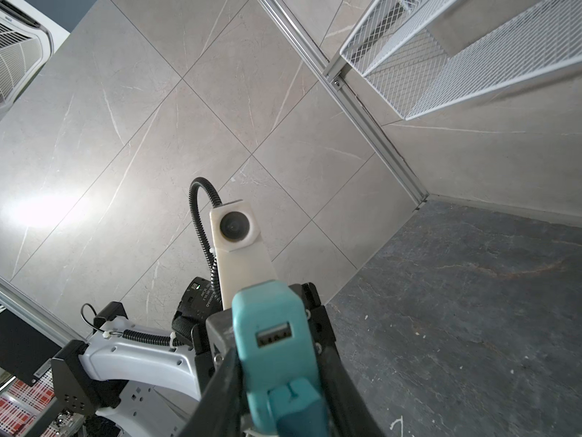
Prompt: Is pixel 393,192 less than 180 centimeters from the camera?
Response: yep

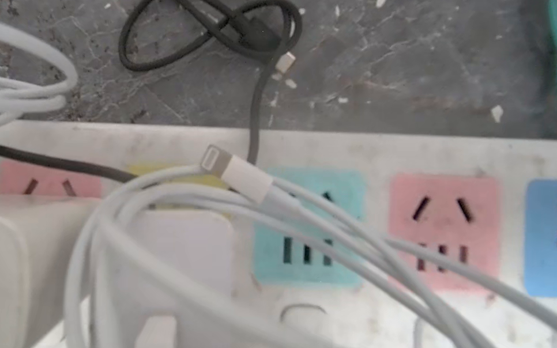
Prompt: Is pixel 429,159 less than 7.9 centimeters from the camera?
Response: nope

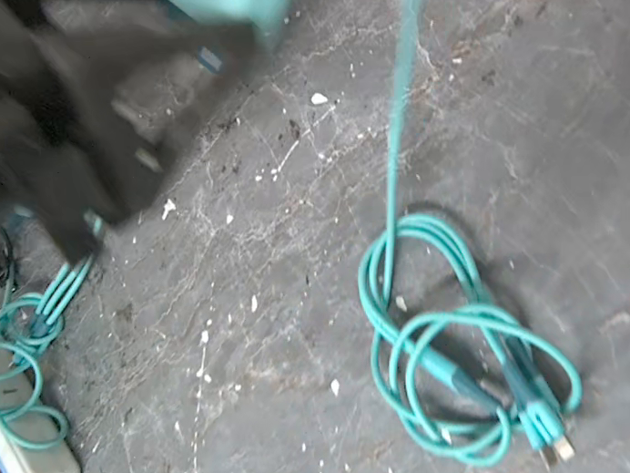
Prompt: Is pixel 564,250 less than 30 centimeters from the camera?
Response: yep

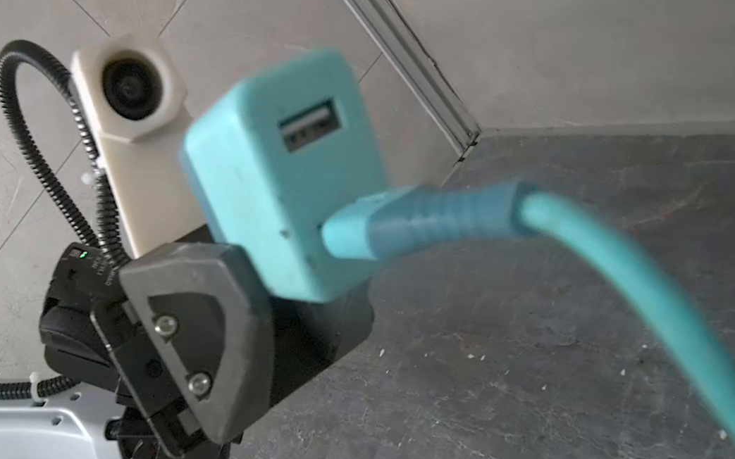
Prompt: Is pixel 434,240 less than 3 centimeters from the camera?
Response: nope

